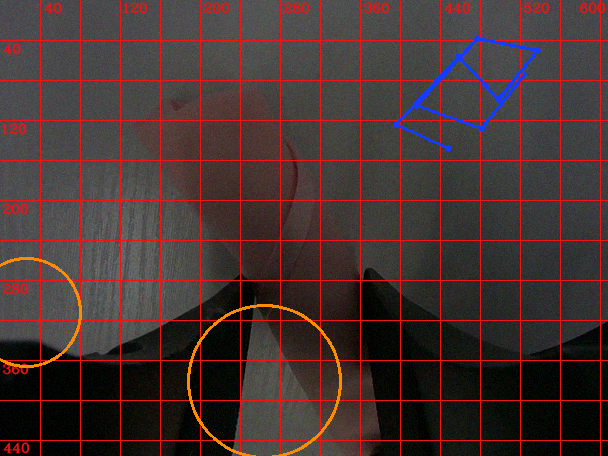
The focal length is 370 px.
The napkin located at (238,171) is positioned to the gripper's left.
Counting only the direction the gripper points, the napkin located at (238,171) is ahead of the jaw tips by 1.4 centimetres.
